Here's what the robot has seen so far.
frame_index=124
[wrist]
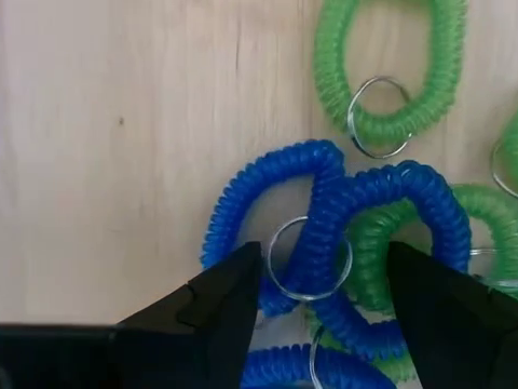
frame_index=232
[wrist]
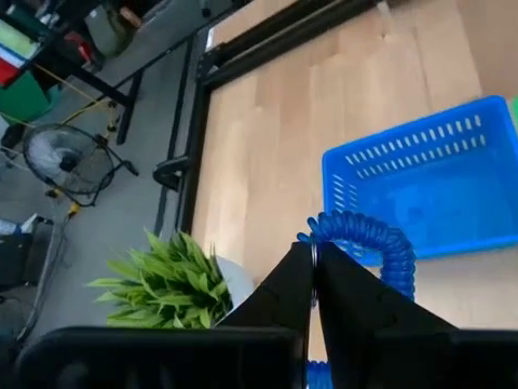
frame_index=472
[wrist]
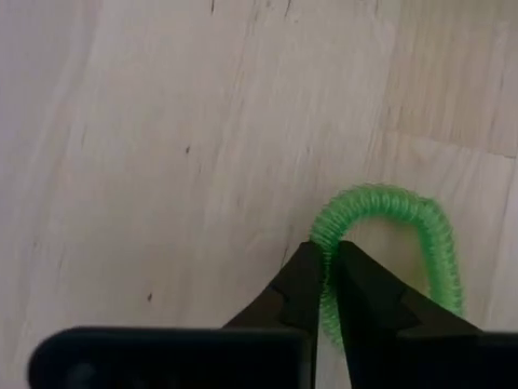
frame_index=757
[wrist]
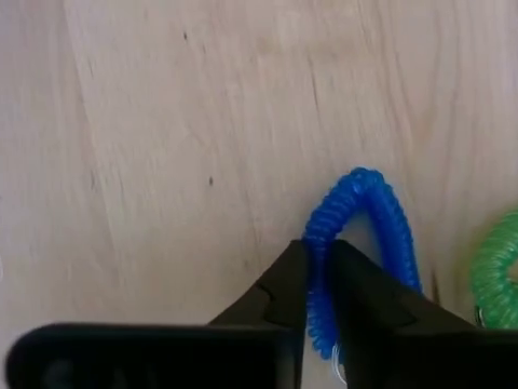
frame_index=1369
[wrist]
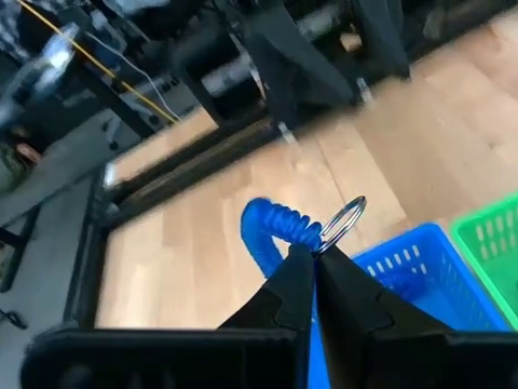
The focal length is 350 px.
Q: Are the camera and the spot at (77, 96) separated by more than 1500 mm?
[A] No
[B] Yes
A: [B] Yes
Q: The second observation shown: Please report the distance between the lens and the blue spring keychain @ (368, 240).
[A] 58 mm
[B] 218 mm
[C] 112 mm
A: [C] 112 mm
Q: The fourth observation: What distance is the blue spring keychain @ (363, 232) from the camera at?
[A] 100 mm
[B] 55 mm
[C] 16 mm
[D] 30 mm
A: [A] 100 mm
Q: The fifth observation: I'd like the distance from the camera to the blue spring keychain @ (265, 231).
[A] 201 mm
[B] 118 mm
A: [B] 118 mm
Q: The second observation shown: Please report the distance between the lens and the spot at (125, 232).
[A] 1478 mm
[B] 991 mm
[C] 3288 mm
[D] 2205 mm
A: [D] 2205 mm
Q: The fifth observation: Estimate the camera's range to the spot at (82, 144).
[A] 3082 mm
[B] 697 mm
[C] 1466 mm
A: [A] 3082 mm
